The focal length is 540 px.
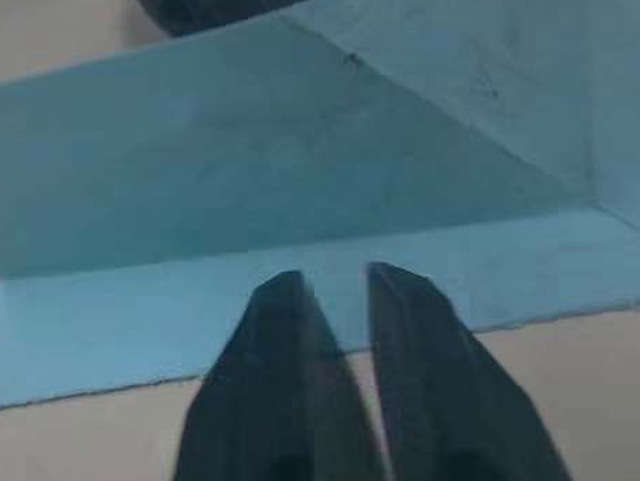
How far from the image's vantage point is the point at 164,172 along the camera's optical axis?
10.0 cm

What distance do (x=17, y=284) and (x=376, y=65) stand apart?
0.086 metres

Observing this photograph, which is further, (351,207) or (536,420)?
(351,207)

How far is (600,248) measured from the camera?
0.352ft

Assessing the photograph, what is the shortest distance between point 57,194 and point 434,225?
0.074 meters

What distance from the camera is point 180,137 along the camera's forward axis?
0.309 ft

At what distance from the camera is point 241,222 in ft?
0.361

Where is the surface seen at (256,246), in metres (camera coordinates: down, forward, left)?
(0.001, 0.113, 0.013)

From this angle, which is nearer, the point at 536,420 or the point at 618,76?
the point at 536,420

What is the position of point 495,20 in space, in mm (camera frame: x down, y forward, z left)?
(-39, 96, -31)

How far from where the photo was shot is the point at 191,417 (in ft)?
0.220

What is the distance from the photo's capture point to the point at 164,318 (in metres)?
0.105

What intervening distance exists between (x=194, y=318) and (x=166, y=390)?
0.047 ft

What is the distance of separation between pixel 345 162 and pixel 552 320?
0.157 ft

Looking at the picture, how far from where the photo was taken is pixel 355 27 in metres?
0.088

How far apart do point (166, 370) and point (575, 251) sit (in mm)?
81

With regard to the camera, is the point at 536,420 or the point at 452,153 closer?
the point at 536,420

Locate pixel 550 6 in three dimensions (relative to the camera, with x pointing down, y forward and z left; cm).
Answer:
(-4.2, 9.8, -4.1)

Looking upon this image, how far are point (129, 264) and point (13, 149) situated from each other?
0.108 ft

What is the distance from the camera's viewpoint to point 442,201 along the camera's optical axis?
0.109m

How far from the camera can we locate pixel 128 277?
112 mm
